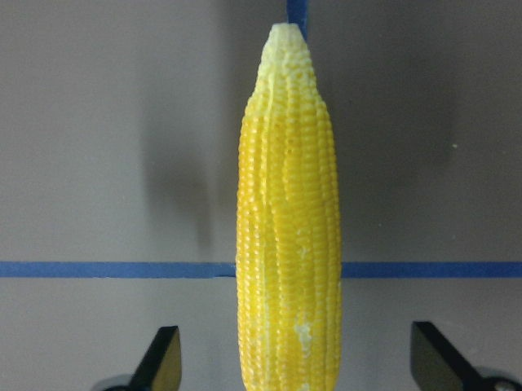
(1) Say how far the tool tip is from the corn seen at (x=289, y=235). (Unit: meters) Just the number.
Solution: 0.041
